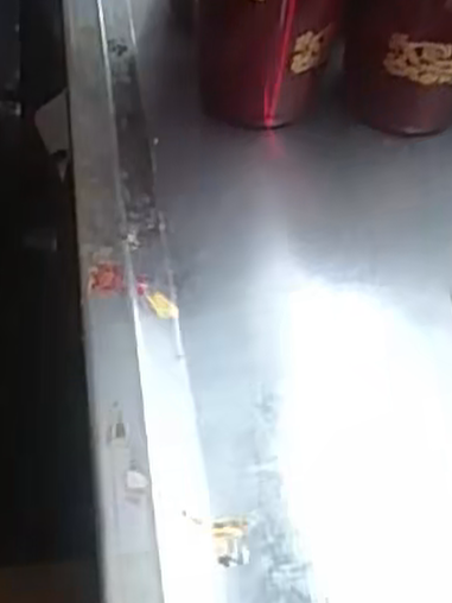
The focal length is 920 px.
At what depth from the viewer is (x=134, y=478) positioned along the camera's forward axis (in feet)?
1.23

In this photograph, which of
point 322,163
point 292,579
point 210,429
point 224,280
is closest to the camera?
point 292,579

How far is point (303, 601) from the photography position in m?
0.36

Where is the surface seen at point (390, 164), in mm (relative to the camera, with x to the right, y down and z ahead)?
(95, -79, 521)

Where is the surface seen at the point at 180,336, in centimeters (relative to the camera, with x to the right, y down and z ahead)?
(-2.1, 1.6, 43.6)

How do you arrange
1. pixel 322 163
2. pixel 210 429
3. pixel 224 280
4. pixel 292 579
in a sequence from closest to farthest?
pixel 292 579
pixel 210 429
pixel 224 280
pixel 322 163

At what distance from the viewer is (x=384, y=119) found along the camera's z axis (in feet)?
1.77

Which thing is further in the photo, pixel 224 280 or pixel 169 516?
pixel 224 280

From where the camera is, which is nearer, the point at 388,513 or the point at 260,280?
the point at 388,513

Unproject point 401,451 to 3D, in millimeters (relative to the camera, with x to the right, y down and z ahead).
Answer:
(77, 65, 402)

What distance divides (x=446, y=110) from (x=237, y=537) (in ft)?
0.99

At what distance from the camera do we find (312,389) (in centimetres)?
41.7

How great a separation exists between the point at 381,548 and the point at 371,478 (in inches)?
1.24

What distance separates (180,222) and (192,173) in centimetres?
4.2

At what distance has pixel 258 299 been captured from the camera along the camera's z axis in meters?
0.45

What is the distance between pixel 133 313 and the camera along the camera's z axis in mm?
434

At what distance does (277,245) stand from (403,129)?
12.8 centimetres

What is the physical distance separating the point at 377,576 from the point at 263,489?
0.186 ft

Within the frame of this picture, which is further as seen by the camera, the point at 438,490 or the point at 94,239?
the point at 94,239

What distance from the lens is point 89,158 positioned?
0.50m

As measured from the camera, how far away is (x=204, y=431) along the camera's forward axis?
0.40m

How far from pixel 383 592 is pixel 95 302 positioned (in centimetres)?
18.3

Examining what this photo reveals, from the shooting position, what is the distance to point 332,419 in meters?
0.41
